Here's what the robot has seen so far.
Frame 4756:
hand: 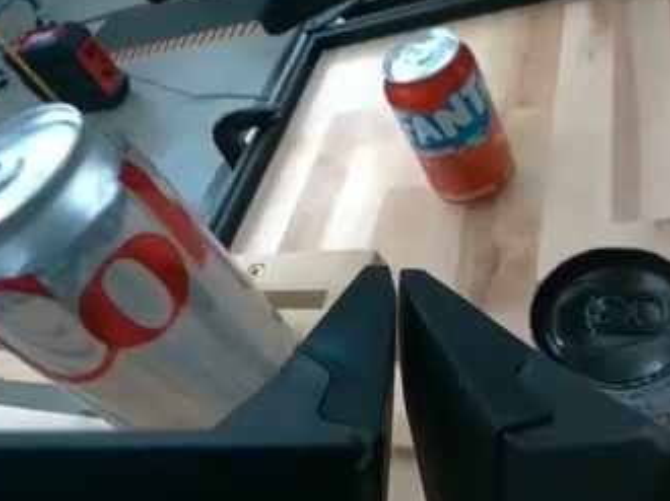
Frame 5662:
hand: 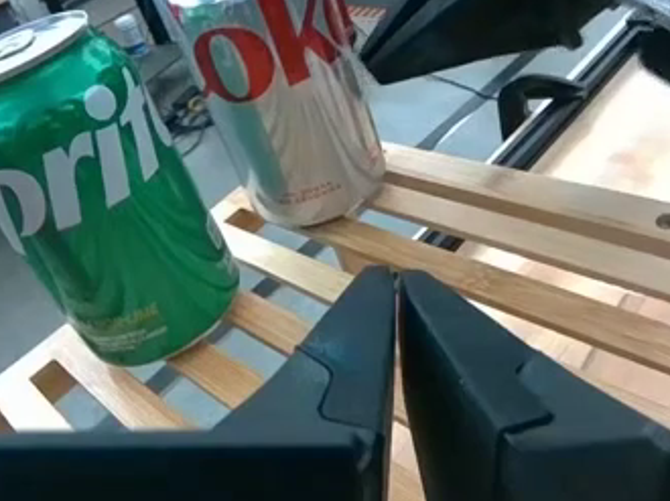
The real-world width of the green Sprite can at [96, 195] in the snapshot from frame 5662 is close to 2.4in.
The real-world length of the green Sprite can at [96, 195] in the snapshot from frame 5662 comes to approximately 4.9in.
